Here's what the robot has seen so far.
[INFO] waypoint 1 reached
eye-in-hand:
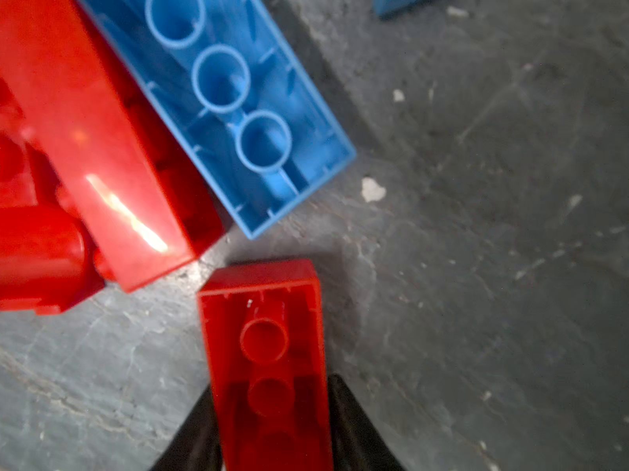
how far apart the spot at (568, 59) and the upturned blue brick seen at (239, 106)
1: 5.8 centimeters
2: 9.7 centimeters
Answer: 2
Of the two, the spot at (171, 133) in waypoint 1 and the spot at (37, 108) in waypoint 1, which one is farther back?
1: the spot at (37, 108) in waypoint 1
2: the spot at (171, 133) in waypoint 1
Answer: 2
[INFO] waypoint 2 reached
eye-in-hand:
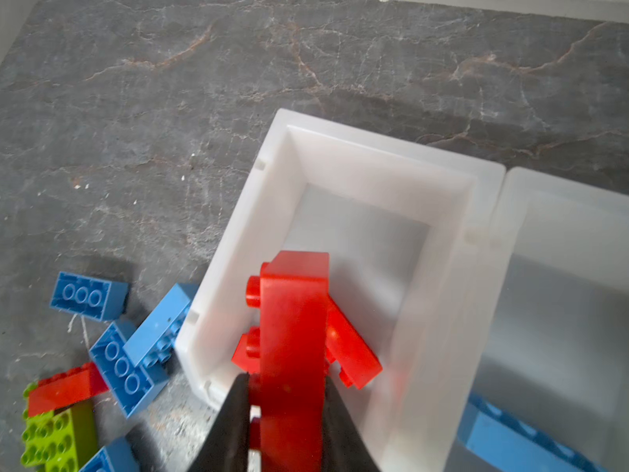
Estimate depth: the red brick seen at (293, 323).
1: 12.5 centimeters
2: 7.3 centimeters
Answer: 2
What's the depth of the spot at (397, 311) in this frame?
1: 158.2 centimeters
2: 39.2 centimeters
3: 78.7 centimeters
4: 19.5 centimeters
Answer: 4
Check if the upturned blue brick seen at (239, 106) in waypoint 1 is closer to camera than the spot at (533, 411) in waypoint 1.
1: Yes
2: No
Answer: 1
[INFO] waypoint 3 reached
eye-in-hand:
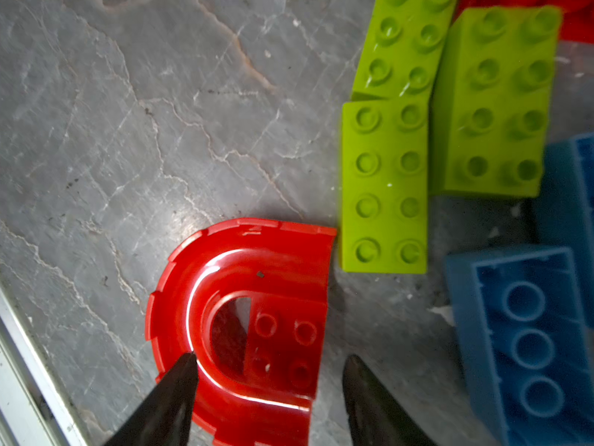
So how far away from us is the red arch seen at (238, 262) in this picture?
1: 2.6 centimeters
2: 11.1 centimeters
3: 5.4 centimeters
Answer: 2
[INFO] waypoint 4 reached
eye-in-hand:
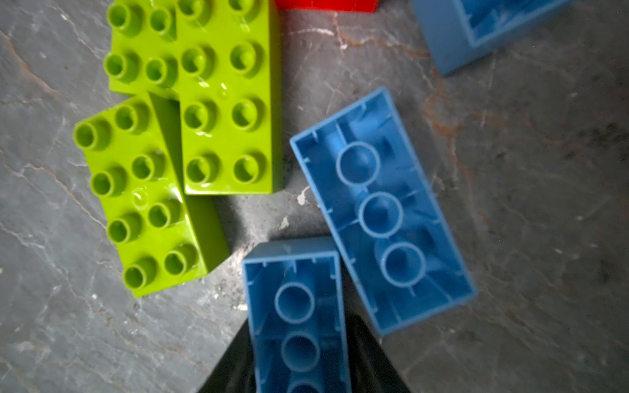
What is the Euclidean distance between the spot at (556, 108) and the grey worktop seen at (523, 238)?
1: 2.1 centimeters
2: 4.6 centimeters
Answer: 2
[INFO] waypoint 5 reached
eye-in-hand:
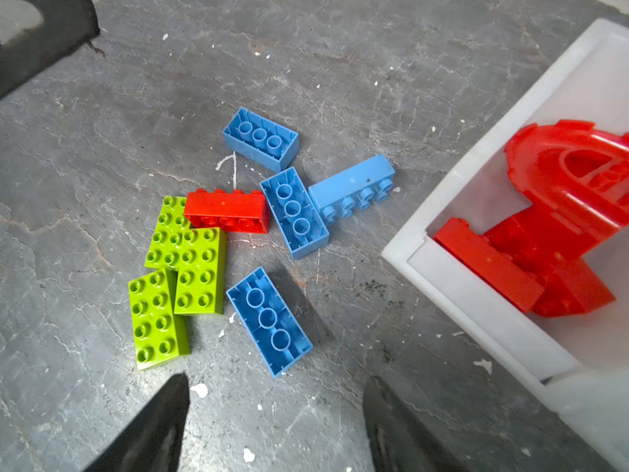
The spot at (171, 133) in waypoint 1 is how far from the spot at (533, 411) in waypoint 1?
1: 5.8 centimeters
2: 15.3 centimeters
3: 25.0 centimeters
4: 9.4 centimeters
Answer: 2
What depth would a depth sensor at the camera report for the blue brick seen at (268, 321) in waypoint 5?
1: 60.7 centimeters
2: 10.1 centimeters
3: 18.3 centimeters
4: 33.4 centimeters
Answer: 3
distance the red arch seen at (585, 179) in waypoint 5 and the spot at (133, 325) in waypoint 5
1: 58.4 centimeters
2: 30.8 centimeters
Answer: 2
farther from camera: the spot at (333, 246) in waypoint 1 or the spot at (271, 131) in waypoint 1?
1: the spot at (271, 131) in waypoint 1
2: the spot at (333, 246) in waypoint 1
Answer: 2
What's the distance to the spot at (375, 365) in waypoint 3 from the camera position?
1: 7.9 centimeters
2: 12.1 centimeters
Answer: 2
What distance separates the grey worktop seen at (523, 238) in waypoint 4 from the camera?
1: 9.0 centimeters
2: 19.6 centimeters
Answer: 1
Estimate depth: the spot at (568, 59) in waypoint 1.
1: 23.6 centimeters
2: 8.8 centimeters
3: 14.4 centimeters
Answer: 2
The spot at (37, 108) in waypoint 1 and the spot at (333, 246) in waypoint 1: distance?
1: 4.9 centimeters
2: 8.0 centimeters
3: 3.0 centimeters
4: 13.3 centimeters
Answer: 2
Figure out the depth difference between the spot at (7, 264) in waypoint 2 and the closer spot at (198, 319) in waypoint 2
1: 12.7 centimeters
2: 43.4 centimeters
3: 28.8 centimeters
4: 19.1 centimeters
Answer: 1
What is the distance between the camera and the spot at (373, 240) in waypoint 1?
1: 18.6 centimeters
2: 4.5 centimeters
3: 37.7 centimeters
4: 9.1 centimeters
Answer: 4
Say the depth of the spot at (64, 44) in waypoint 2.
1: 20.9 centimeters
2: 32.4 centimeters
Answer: 2
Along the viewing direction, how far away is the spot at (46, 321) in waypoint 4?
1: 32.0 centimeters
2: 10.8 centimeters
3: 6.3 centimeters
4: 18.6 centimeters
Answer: 2
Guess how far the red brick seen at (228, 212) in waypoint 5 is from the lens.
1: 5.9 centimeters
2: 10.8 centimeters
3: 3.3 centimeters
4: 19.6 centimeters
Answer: 4
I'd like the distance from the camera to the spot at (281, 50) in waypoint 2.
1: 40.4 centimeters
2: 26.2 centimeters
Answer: 2
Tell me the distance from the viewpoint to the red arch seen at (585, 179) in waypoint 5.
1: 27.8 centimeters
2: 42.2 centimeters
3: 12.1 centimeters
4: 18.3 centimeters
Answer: 4
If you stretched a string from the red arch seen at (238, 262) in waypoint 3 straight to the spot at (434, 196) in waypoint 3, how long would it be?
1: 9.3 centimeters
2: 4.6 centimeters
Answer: 1
